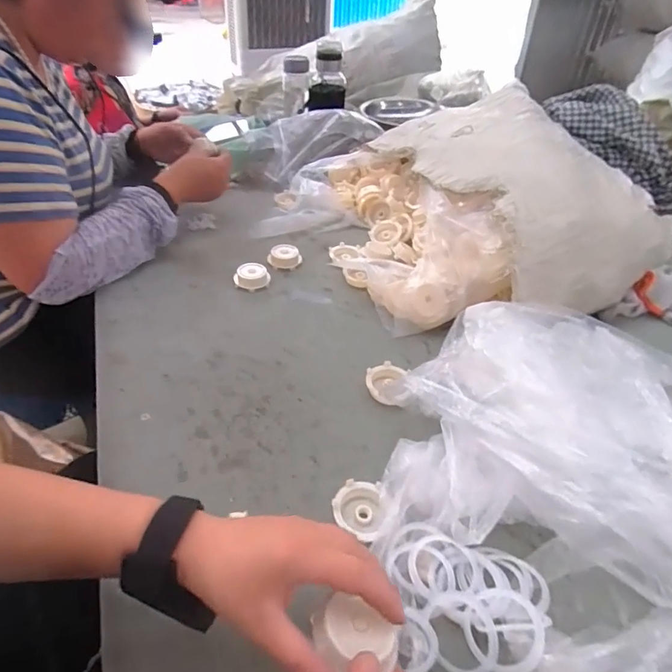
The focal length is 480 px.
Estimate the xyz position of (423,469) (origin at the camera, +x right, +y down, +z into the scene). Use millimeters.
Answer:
(76, 117, 451)

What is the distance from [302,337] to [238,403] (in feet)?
0.444

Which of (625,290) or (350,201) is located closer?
(625,290)

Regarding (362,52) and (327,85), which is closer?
(327,85)

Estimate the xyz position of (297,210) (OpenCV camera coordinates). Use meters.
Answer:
(-0.073, -0.238, 0.886)

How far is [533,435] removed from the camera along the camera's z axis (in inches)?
14.85

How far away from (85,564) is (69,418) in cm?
72.3

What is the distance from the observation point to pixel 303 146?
1.003 metres

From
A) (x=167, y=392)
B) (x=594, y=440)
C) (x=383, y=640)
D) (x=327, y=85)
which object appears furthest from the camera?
(x=327, y=85)

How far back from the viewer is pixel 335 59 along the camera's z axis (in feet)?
3.692

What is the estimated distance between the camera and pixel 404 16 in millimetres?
1879

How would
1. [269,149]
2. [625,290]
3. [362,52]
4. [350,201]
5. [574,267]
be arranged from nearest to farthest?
[574,267] → [625,290] → [350,201] → [269,149] → [362,52]

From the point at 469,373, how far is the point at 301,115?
834mm

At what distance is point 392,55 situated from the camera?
1843mm

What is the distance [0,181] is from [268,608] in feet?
1.913

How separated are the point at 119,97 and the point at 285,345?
4.165ft

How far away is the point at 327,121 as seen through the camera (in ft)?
3.340

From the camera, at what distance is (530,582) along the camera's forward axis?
0.419m

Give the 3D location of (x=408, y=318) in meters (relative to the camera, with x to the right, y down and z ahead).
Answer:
(0.095, -0.026, 0.658)

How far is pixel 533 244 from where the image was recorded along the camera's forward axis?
0.625 m

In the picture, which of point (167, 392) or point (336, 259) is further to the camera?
point (336, 259)

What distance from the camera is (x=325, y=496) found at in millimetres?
468

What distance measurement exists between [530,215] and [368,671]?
1.844 ft
